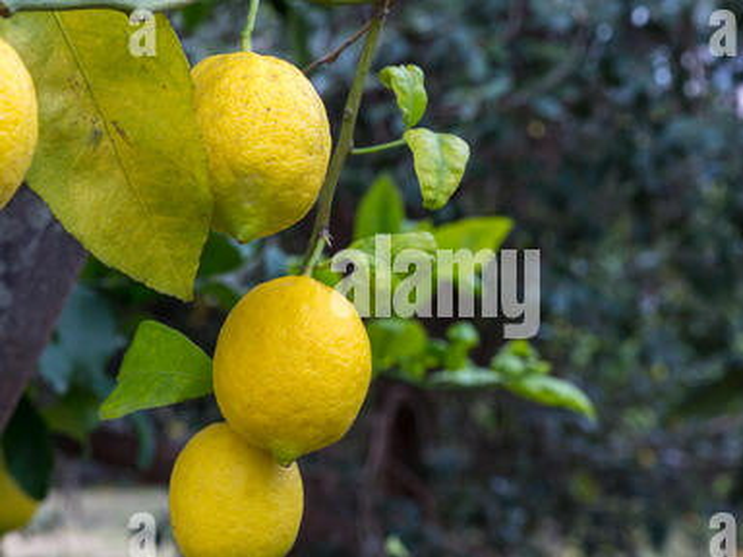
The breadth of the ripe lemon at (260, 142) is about 51 mm.
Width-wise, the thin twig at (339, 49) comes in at 3 mm.
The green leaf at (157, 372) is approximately 37 mm in width.
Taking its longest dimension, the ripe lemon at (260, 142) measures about 76 mm.
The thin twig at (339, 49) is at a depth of 558 mm.
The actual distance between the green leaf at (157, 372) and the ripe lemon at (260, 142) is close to 118 mm.
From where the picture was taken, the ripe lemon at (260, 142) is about 528 mm away.
